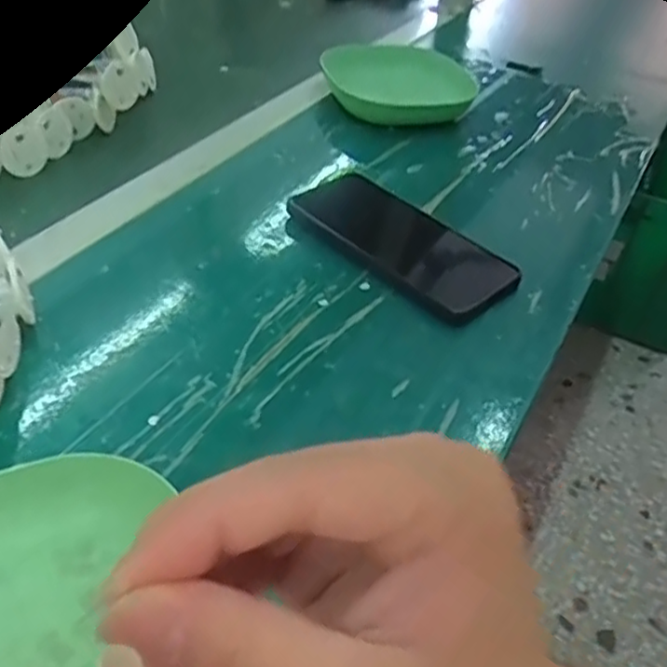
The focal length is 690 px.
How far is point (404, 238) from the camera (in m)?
0.49
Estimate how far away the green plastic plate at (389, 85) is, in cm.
68.9
